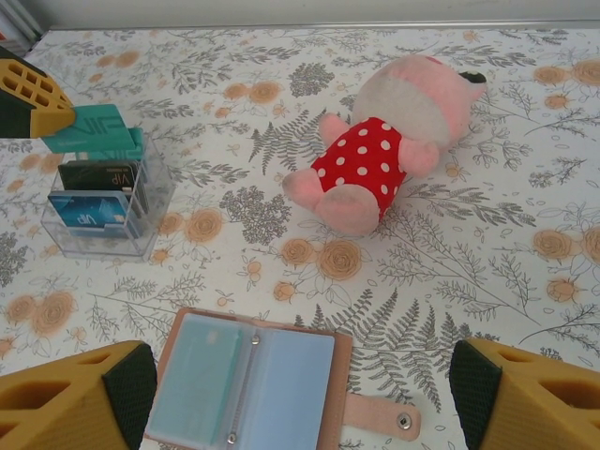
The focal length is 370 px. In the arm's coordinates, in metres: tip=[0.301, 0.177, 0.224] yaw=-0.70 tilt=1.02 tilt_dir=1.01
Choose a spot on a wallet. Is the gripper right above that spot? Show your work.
Wallet: pixel (254, 388)
Going straight down, the gripper lands at: (365, 416)
Offset right in the picture ≈ -0.083 m
Offset up in the picture ≈ 0.021 m
Picture right, in the arm's axes = (cos(yaw), sin(yaw)) = (cos(-0.70), sin(-0.70)) = (0.765, -0.644)
Picture up, in the arm's axes = (-sin(yaw), cos(yaw)) = (0.644, 0.765)
Move = offset right · picture right + offset up · picture up = -0.083 · (0.765, -0.644) + 0.021 · (0.644, 0.765) = (-0.050, 0.070) m
New position = tip + move = (0.301, 0.177) + (-0.050, 0.070) = (0.251, 0.247) m
Length of the move = √((-0.050)² + 0.070²) = 0.086 m
Lined up (within 0.02 m)? 0.086 ≥ 0.02, so no
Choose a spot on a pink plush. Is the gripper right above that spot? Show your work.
Pink plush: pixel (394, 141)
Going straight down, the gripper lands at: (365, 416)
Offset right in the picture ≈ 0.048 m
Offset up in the picture ≈ 0.199 m
Picture right, in the arm's axes = (cos(yaw), sin(yaw)) = (cos(-0.70), sin(-0.70)) = (0.765, -0.644)
Picture up, in the arm's axes = (-sin(yaw), cos(yaw)) = (0.644, 0.765)
Move = offset right · picture right + offset up · picture up = 0.048 · (0.765, -0.644) + 0.199 · (0.644, 0.765) = (0.165, 0.121) m
New position = tip + move = (0.301, 0.177) + (0.165, 0.121) = (0.466, 0.298) m
Length of the move = √(0.165² + 0.121²) = 0.205 m
Lined up (within 0.02 m)? 0.205 ≥ 0.02, so no
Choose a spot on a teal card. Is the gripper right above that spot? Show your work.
Teal card: pixel (95, 127)
Going straight down, the gripper lands at: (365, 416)
Offset right in the picture ≈ -0.227 m
Offset up in the picture ≈ 0.247 m
Picture right, in the arm's axes = (cos(yaw), sin(yaw)) = (cos(-0.70), sin(-0.70)) = (0.765, -0.644)
Picture up, in the arm's axes = (-sin(yaw), cos(yaw)) = (0.644, 0.765)
Move = offset right · picture right + offset up · picture up = -0.227 · (0.765, -0.644) + 0.247 · (0.644, 0.765) = (-0.015, 0.335) m
New position = tip + move = (0.301, 0.177) + (-0.015, 0.335) = (0.286, 0.512) m
Length of the move = √((-0.015)² + 0.335²) = 0.335 m
Lined up (within 0.02 m)? 0.335 ≥ 0.02, so no
